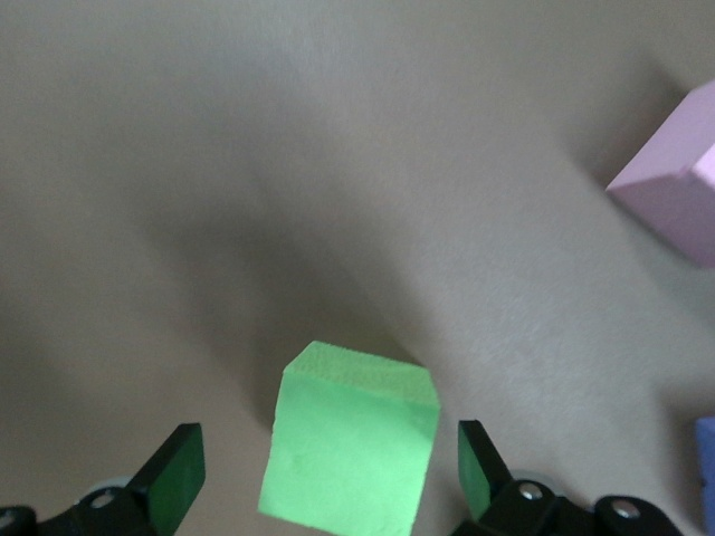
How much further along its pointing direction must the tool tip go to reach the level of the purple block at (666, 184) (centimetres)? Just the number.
1.2
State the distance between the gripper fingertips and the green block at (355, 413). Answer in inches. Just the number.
0.5
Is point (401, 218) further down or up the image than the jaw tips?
up
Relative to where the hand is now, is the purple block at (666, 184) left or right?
right
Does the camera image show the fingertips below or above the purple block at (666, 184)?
below
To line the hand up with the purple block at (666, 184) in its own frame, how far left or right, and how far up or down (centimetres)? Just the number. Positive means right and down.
[13.0, -9.2]
